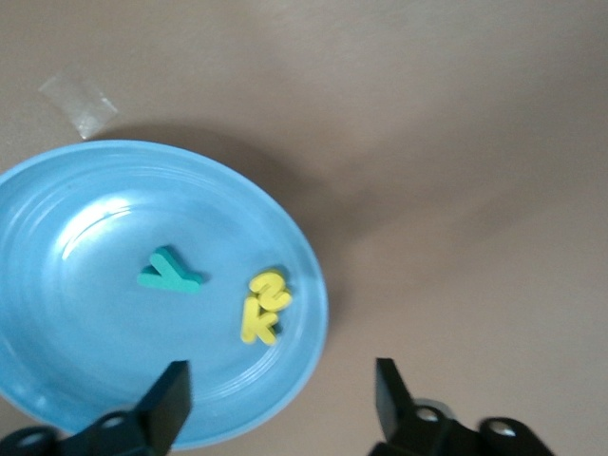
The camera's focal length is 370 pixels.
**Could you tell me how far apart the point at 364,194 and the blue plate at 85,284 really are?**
~17.1 cm.

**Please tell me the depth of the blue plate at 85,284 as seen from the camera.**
~21.3 cm.

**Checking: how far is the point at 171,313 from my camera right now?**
~22.7 cm.

